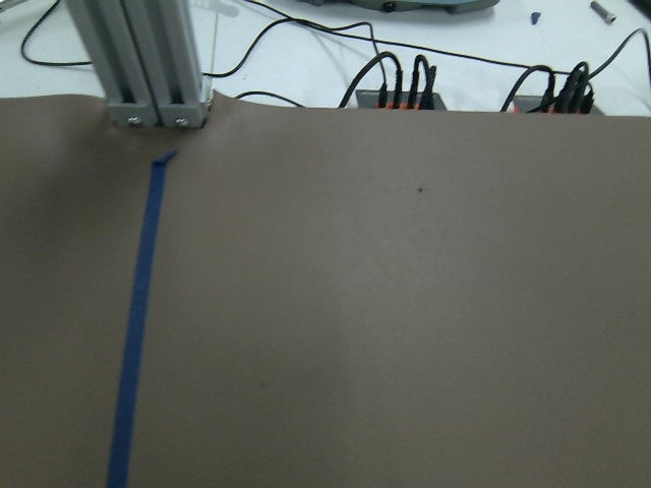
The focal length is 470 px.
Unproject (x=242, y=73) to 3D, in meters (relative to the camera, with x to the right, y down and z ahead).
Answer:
(-0.096, -0.192, 0.535)

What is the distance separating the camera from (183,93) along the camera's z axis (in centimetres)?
31.9

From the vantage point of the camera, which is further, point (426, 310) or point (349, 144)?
point (349, 144)

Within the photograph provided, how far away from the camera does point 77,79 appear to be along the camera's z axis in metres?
0.511

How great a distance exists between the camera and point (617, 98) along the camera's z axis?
561 millimetres

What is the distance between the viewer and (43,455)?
0.240 m

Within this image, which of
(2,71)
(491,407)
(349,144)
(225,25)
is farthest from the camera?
(225,25)

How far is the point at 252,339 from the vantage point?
279 millimetres

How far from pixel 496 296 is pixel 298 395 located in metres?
0.143

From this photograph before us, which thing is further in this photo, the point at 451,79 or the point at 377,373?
the point at 451,79

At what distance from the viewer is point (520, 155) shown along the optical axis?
367mm

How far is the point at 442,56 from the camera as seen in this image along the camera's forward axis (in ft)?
1.881

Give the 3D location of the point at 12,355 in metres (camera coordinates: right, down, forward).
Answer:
(-0.176, 0.063, 0.262)

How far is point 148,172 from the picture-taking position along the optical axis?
329mm

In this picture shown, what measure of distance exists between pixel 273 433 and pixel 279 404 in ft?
0.051

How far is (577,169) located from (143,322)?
33.2 cm

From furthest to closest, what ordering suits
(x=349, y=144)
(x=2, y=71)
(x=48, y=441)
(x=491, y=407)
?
(x=2, y=71)
(x=349, y=144)
(x=491, y=407)
(x=48, y=441)

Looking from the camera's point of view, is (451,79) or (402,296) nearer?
(402,296)

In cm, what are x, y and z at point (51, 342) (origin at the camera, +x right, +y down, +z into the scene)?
(-15.7, 5.7, 26.8)

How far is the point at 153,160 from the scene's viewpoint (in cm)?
33.3

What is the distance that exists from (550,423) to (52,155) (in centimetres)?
36.6

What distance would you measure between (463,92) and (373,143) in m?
0.242

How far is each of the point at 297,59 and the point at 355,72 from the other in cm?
7.0
